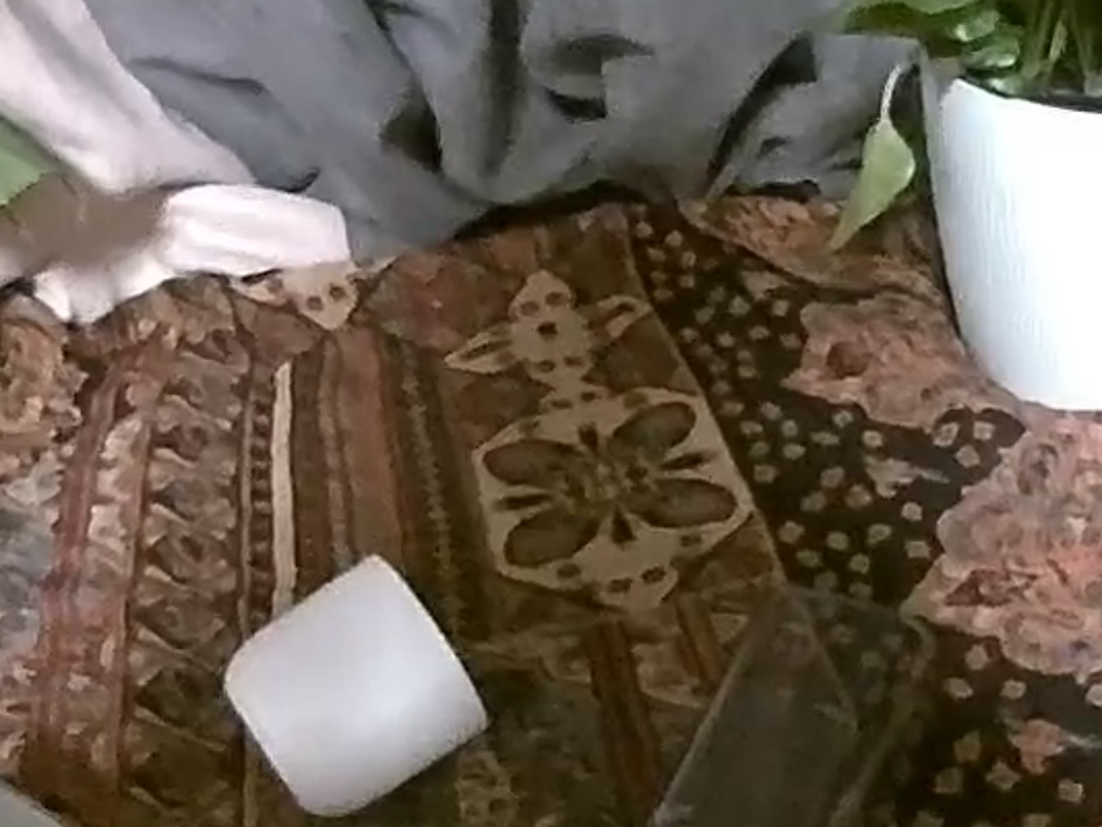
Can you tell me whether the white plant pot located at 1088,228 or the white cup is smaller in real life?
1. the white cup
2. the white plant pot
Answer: 1
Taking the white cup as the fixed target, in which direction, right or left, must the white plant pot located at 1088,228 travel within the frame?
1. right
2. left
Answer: 2
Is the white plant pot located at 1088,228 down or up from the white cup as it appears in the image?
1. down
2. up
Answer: 2
